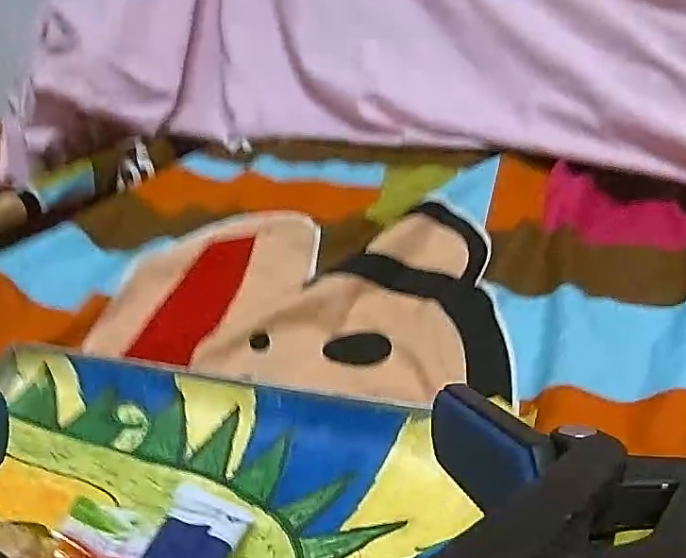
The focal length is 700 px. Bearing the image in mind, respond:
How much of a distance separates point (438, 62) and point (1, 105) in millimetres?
894

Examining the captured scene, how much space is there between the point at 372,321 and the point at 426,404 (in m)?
0.08

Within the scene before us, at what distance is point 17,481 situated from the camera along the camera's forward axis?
1.246 feet

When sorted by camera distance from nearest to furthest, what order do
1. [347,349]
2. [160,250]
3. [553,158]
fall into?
[347,349]
[160,250]
[553,158]

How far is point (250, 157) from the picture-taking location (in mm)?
683

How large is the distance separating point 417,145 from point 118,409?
365 mm

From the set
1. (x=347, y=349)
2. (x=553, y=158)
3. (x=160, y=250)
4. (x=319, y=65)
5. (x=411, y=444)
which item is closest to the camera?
(x=411, y=444)

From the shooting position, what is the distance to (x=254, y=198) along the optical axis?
2.005 ft

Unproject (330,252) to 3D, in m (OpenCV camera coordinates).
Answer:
(-0.009, -0.020, 0.541)

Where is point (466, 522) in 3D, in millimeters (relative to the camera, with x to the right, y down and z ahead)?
(75, 141, 390)

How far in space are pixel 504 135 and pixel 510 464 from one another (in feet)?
1.79

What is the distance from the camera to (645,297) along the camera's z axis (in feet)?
1.60

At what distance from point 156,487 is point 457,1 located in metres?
0.54

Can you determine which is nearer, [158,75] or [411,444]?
[411,444]

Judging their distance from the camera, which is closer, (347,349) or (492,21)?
(347,349)

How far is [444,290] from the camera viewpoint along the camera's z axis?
0.52 m

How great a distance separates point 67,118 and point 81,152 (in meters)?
0.05

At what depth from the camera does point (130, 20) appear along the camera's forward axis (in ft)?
2.56

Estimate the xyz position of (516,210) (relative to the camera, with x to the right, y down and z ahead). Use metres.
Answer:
(0.144, -0.054, 0.568)

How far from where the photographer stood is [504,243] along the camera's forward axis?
0.54 m

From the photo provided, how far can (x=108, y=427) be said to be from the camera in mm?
432

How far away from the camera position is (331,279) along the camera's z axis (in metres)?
0.51
